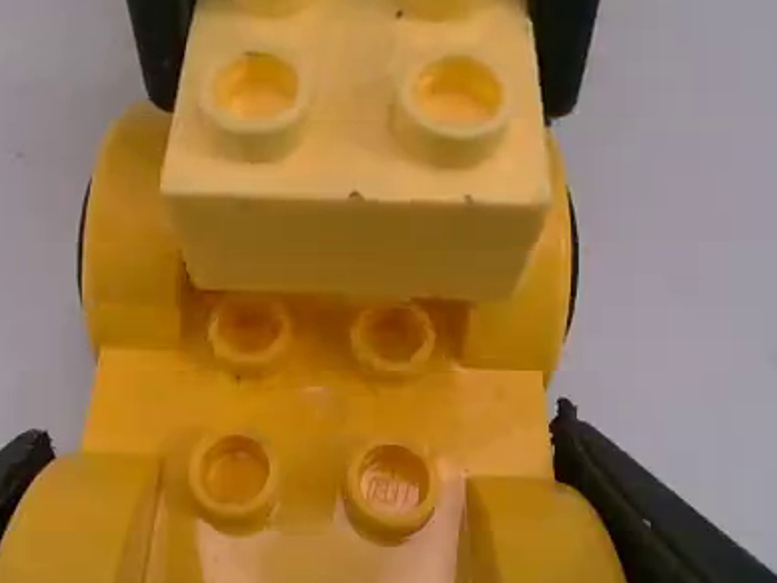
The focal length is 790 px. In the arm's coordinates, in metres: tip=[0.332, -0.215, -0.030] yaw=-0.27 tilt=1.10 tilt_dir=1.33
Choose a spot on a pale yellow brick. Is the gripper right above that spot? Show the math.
Pale yellow brick: pixel (353, 29)
Going straight down, the gripper lands at: (303, 469)
Error right in the picture ≈ 0.008 m
Error up in the picture ≈ 0.028 m
Picture right, in the arm's axes = (cos(yaw), sin(yaw)) = (cos(-0.27), sin(-0.27)) = (0.964, -0.267)
Picture up, in the arm's axes = (-sin(yaw), cos(yaw)) = (0.267, 0.964)
Move = error right × picture right + error up × picture up = 0.008 × (0.964, -0.267) + 0.028 × (0.267, 0.964) = (0.015, 0.025) m
New position = tip + move = (0.332, -0.215) + (0.015, 0.025) = (0.347, -0.190) m
Distance to move = √(0.015² + 0.025²) = 0.029 m
Lined up (within 0.02 m)? 0.029 ≥ 0.02, so no
